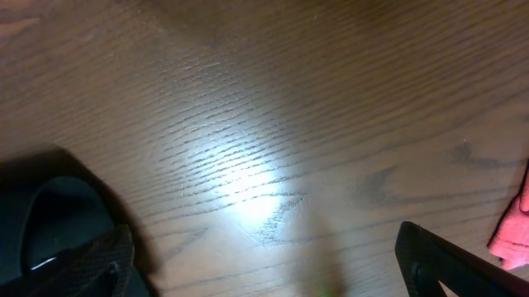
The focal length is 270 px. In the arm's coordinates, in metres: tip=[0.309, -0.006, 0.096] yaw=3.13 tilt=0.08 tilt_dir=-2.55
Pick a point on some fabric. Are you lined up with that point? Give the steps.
Fabric: at (509, 242)
Going straight down, the gripper lands at: (253, 140)
Offset right in the image ≈ 0.230 m
Offset up in the image ≈ -0.101 m
Image right, in the arm's axes = (cos(yaw), sin(yaw)) = (cos(3.13), sin(3.13)) = (-1.000, 0.012)
Image up, in the arm's axes = (-sin(yaw), cos(yaw)) = (-0.012, -1.000)
Move = offset right × image right + offset up × image up = 0.230 × (-1.000, 0.012) + (-0.101) × (-0.012, -1.000) = (-0.229, 0.104) m
Target = tip + move = (0.309, -0.006) + (-0.229, 0.104) = (0.080, 0.098) m
Distance to move = √((-0.229)² + 0.104²) = 0.252 m
Lined up (within 0.02 m)? 0.252 ≥ 0.02, so no
